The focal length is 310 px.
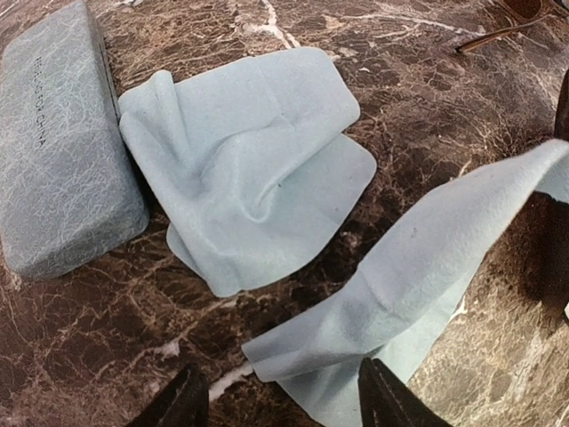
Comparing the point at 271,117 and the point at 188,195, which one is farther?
the point at 271,117

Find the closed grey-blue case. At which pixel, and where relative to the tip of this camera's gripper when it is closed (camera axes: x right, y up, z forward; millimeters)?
(62, 151), offset (-88, 79, 7)

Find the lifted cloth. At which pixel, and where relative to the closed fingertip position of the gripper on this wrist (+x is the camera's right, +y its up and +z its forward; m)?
(418, 285), offset (0.036, 0.035, -0.016)

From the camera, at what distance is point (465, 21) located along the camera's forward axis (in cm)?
18.2

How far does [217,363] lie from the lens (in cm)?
11.3

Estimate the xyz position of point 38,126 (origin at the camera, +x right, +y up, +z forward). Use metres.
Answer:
(-0.106, 0.039, 0.103)

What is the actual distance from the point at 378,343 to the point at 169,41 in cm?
19.3

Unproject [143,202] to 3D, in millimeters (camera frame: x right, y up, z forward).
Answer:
(-52, 5, 112)

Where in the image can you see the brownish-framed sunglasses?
(520, 18)

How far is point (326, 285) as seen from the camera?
4.84 inches

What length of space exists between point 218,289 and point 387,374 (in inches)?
2.60

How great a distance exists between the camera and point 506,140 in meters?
0.148

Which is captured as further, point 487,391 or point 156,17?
point 156,17

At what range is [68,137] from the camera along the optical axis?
10.1 centimetres

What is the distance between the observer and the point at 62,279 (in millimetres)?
119

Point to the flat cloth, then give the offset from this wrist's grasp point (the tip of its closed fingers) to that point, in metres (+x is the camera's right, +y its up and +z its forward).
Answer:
(249, 169), offset (-0.014, 0.072, 0.031)

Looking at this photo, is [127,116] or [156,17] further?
[156,17]

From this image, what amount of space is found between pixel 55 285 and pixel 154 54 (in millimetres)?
140

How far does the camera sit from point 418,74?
159 millimetres

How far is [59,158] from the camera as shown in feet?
0.324

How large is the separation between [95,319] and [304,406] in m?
0.098
